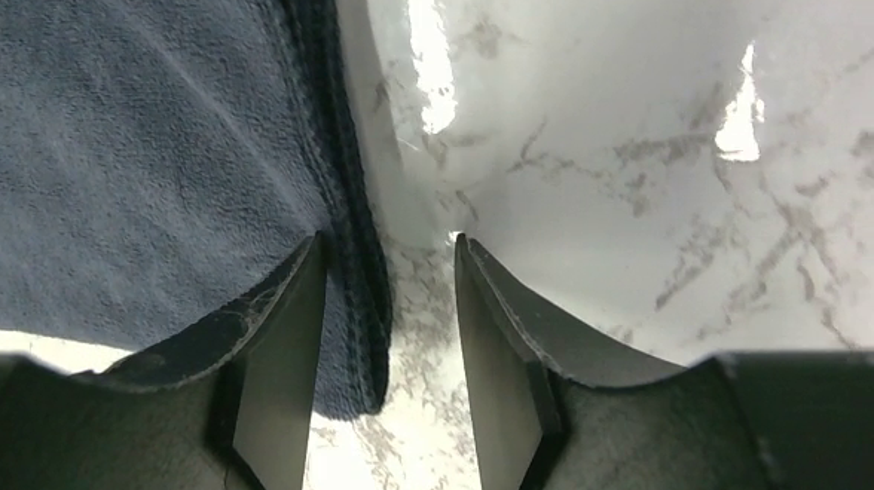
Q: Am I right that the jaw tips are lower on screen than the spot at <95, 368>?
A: No.
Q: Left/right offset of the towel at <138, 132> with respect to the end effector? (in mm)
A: 72 mm to the left, roughly.
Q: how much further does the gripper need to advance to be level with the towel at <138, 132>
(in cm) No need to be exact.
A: Around 4 cm forward.
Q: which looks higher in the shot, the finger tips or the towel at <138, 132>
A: The towel at <138, 132> is higher in the shot.
